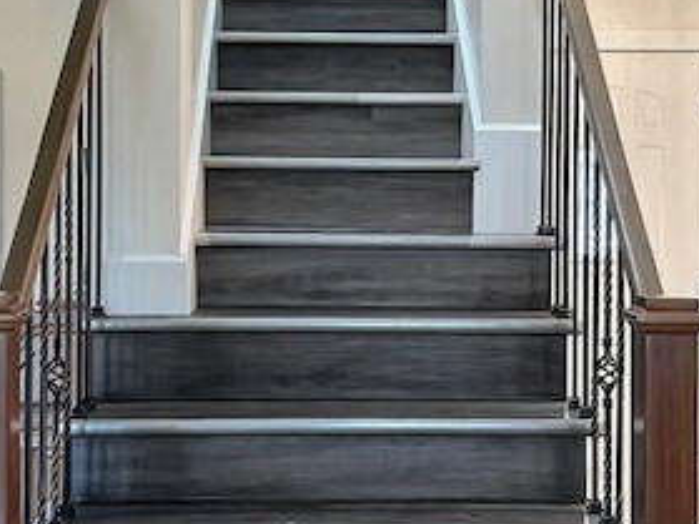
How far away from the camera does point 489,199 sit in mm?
3436

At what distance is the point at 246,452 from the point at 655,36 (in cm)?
295

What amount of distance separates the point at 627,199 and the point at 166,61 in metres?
1.26

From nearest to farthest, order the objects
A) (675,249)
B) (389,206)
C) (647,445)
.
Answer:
(647,445) → (389,206) → (675,249)

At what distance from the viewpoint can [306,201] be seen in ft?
11.5

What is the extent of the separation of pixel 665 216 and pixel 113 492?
2.98 m

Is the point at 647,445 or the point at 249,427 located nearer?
the point at 647,445

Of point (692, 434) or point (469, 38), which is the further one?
point (469, 38)

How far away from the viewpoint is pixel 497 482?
8.88ft

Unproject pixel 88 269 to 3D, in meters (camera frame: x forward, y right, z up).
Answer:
(2.91, -0.63, -0.02)

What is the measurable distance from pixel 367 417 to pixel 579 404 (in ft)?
1.65

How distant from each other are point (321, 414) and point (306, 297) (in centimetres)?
59

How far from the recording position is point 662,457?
207 centimetres

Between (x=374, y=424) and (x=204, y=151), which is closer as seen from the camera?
(x=374, y=424)

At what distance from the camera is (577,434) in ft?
8.78

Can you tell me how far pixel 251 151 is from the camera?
12.1ft

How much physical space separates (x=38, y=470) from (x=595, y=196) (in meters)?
1.29

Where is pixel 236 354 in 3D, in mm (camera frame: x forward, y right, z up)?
(2966, -278, -229)

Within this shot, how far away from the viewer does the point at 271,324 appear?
295 cm

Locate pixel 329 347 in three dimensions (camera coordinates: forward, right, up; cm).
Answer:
(298, -5, -21)

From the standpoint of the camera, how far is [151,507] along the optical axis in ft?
8.66

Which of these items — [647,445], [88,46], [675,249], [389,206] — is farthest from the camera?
[675,249]

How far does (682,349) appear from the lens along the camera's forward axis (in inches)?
81.5
